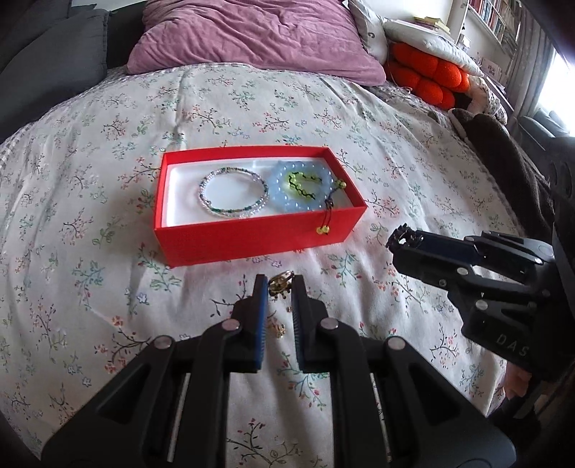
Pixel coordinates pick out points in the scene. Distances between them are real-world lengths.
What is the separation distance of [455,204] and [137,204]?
48.4 centimetres

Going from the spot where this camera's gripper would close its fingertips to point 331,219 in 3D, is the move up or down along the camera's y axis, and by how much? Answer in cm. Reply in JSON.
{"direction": "up", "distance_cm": 4.0}

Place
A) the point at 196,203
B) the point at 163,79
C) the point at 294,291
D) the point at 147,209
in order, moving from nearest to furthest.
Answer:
the point at 294,291, the point at 196,203, the point at 147,209, the point at 163,79

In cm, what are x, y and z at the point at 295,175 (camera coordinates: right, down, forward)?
(1.7, -5.1, 22.0)

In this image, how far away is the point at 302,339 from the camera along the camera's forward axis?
2.92 inches

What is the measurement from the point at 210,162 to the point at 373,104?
411 mm

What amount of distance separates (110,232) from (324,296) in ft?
0.720

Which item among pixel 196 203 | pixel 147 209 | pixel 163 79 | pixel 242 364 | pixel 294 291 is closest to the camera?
pixel 242 364

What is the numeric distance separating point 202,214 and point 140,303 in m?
0.093

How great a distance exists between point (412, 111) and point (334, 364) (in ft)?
2.172

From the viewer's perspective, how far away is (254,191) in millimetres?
203

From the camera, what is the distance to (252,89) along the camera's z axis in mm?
346

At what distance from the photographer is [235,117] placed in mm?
315

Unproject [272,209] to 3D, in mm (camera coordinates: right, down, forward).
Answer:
(-5, -15, 194)

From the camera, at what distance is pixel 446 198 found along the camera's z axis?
12.28 inches

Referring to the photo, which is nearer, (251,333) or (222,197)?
(251,333)

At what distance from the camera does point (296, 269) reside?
0.197 metres

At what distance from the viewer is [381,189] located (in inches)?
11.49

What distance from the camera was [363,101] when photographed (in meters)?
0.423

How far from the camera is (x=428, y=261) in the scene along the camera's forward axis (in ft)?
0.355

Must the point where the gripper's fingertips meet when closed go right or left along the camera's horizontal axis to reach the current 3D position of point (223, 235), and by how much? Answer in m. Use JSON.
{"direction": "left", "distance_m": 0.041}

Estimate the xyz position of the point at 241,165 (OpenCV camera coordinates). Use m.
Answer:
(-0.037, -0.062, 0.216)

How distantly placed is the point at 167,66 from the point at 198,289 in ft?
1.921

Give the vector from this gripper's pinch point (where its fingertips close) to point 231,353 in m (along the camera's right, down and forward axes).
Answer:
(-0.016, 0.010, -0.062)

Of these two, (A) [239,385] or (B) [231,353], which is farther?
(A) [239,385]

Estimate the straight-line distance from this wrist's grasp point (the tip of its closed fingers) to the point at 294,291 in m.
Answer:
0.026

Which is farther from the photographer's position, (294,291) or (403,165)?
(403,165)
